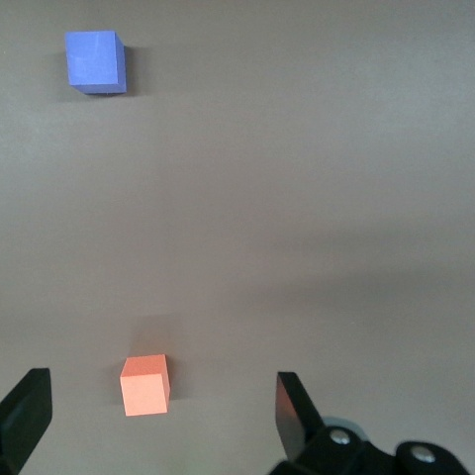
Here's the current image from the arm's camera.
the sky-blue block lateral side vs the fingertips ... Left.
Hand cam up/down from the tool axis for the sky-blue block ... Up.
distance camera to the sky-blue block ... 45.9 centimeters.
